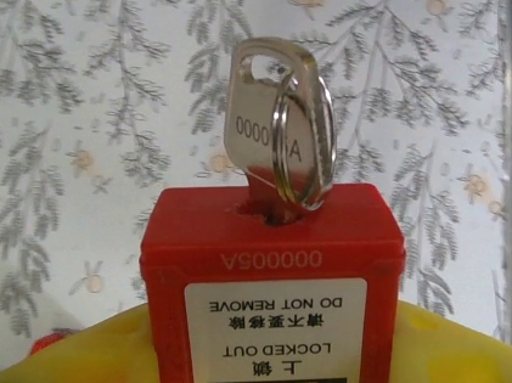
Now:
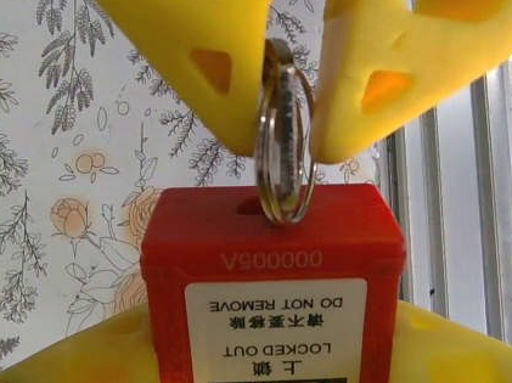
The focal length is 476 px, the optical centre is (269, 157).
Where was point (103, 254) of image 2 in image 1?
hidden
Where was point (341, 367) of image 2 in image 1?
on the gripper
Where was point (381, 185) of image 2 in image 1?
[508, 208]
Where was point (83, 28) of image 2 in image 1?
[226, 40]
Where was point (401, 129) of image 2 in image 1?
out of view
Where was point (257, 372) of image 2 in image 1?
on the gripper
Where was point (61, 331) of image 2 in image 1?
hidden
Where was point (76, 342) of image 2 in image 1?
on the gripper
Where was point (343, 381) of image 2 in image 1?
on the gripper
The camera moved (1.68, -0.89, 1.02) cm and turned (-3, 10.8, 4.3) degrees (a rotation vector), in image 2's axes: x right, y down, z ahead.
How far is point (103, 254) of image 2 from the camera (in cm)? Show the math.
In image 1: hidden, so can't triangulate
Depth ~ 22.2 cm
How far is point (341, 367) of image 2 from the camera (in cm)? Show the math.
In image 1: it moves with the camera, so can't triangulate
Depth ~ 7.2 cm
